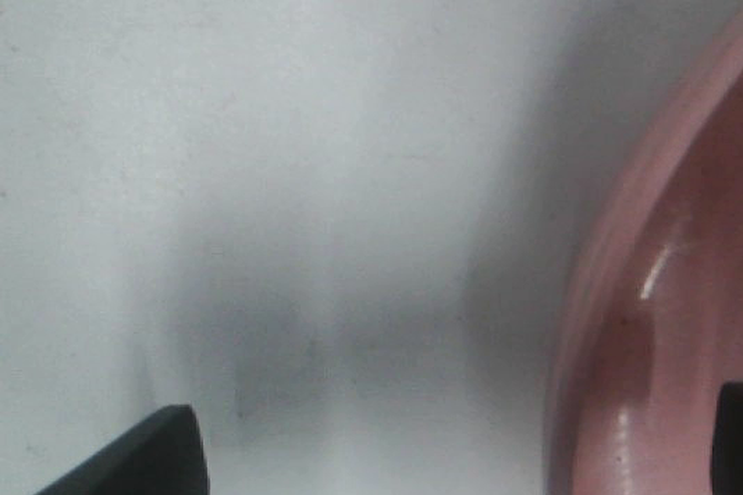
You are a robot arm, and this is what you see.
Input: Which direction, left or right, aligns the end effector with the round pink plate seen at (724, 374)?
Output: Right
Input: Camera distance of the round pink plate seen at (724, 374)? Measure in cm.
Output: 13.3 cm
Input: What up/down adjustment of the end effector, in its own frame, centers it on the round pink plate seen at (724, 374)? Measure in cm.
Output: 0.5 cm up
